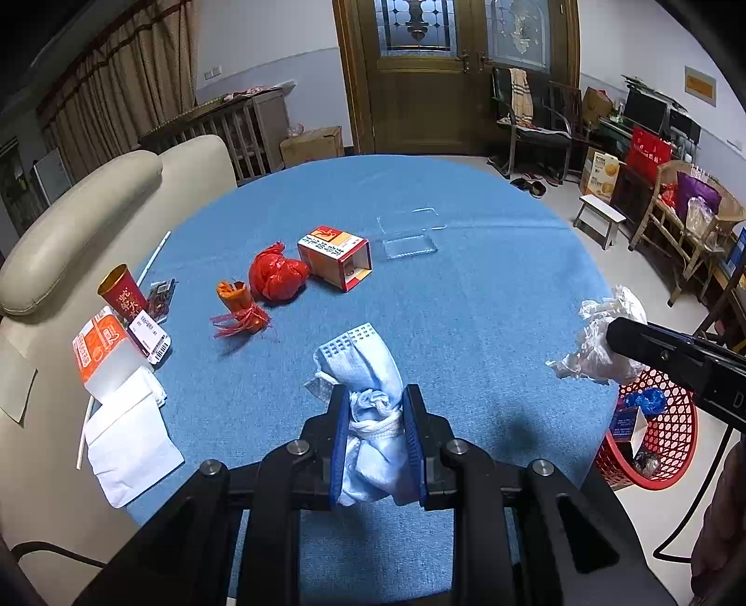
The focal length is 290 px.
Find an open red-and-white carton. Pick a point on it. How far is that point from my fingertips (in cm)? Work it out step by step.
Where the fingertips would meet: at (371, 394), depth ≈ 13.1 cm
Open red-and-white carton: at (336, 256), depth ≈ 31.3 cm
Ahead = object depth − fingertip depth = 31.3 − 13.1 = 18.2 cm
Right of the fingertips ≈ -4.0 cm
Down from the fingertips ≈ -10.6 cm
Straight-line distance = √(ahead² + right² + down²) = √(18.2² + (-4.0)² + (-10.6)²) = 21.4 cm
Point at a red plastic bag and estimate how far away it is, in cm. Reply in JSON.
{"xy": [278, 277], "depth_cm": 31.3}
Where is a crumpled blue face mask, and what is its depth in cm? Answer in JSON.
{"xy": [369, 368], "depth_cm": 11.8}
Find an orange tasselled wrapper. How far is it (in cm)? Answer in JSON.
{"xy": [238, 307], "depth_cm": 27.8}
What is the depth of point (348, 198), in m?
0.506
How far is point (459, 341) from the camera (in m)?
0.277
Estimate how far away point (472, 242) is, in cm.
38.2
